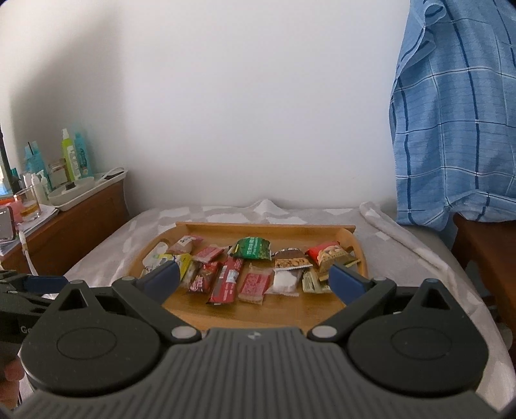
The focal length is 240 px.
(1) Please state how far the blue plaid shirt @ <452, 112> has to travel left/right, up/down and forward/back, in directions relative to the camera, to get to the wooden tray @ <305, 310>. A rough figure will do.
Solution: Left: 36 centimetres, down: 33 centimetres, back: 8 centimetres.
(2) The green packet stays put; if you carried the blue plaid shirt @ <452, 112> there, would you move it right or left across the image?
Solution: Left.
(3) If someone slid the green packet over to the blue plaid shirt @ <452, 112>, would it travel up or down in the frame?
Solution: Up.
